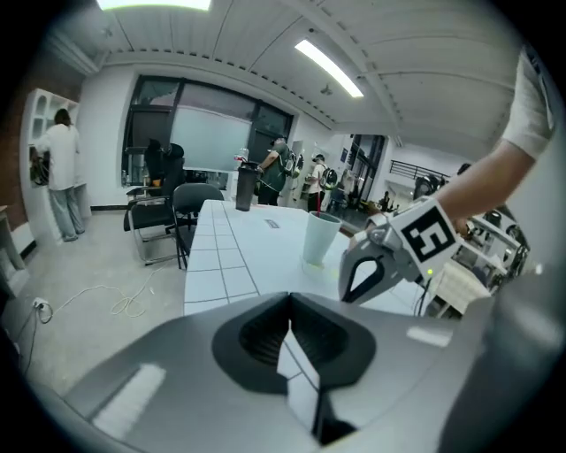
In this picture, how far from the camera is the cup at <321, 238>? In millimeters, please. Approximately 314 mm.
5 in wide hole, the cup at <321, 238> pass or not Yep
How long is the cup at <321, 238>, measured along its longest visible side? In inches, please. Around 5.7 in long.
